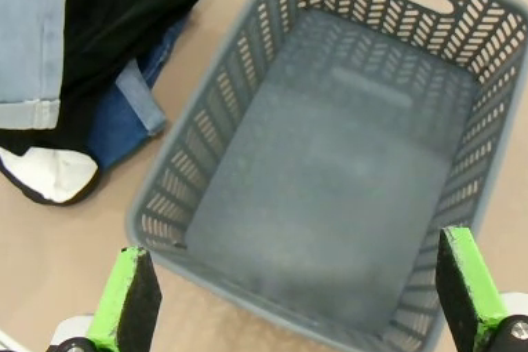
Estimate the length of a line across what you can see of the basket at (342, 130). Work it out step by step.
Actual size ~ 21.8 cm
Opposite edges: (204, 80), (487, 197)
Apparent size = sqrt((487 - 204)**2 + (197 - 80)**2) = 306 px
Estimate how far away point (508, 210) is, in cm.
45.5
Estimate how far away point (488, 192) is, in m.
0.33
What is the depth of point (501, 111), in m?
0.38
